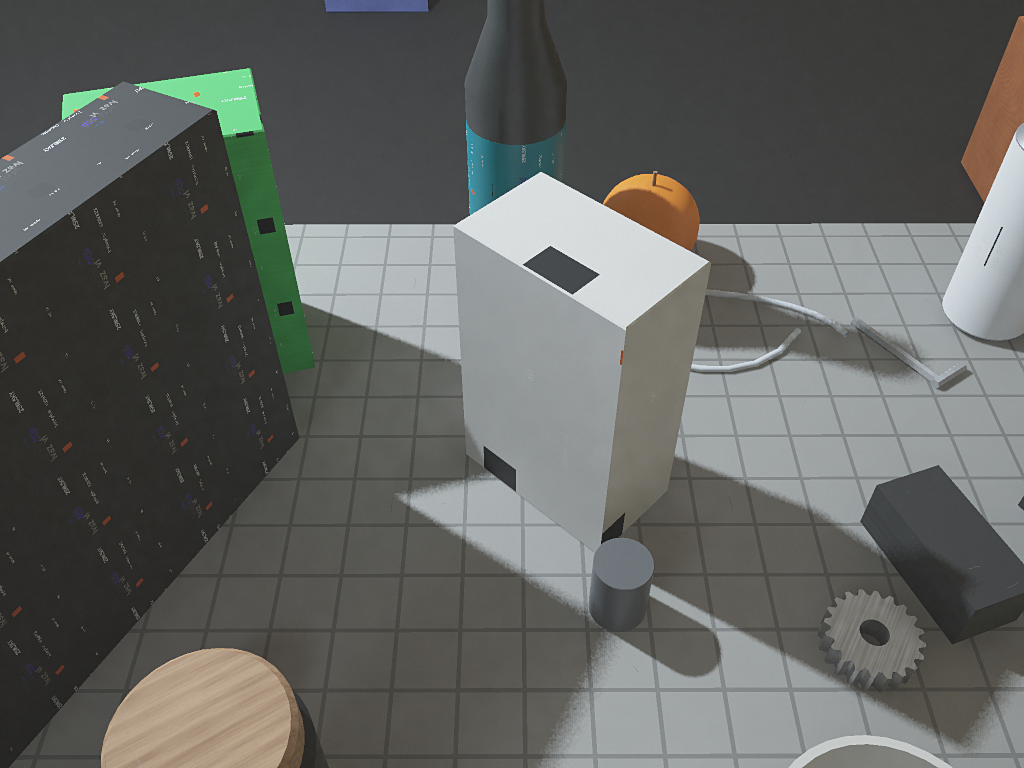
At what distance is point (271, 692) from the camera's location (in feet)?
0.95

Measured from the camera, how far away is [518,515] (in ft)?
1.68

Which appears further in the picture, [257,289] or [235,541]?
[235,541]

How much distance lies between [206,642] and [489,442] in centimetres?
17.3

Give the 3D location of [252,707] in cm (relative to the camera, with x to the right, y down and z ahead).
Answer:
(-7.8, 9.8, 28.7)

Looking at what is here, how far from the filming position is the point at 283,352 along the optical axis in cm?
57.1

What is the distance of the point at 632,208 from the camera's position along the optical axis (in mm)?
609

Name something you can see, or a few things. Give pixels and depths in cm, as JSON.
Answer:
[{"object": "box", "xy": [574, 353], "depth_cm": 41.0}, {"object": "block", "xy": [946, 553], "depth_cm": 45.7}]

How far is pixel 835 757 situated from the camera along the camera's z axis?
0.32m

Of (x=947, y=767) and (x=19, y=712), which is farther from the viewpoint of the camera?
(x=19, y=712)

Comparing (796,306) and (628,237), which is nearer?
(628,237)

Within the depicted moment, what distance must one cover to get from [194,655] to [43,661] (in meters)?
0.16

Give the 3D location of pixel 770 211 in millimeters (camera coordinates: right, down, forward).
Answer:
(474, -316, 1745)

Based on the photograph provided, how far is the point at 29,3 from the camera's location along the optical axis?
7.649 ft

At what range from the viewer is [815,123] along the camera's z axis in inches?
76.80

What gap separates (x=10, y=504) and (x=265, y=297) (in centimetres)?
20.4

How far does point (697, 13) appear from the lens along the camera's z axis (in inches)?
90.15

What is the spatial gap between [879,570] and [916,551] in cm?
2.6
